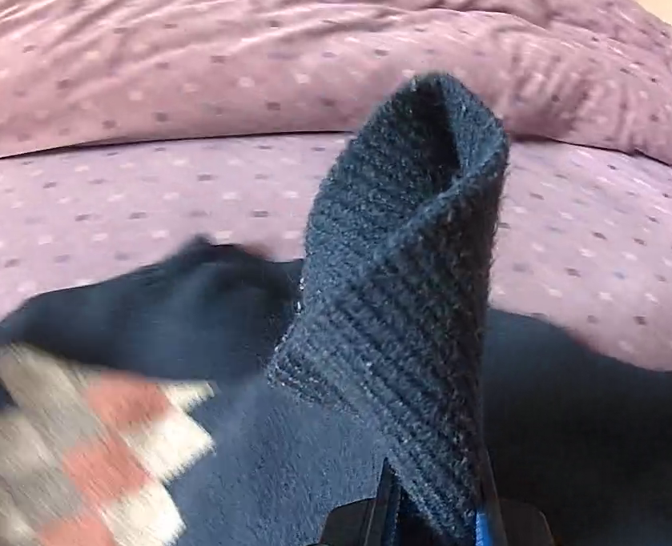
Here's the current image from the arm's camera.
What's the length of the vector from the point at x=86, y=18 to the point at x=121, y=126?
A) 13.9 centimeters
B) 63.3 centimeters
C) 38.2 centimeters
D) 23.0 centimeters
A)
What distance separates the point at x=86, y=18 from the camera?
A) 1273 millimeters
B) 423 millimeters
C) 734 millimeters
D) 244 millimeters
B)
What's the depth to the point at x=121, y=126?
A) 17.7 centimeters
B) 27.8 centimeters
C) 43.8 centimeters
C)
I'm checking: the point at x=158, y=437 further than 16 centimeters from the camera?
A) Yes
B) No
A)
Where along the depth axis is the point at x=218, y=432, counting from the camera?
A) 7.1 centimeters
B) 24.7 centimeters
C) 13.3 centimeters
B)
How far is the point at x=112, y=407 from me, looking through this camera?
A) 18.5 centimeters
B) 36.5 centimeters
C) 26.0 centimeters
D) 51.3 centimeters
C)
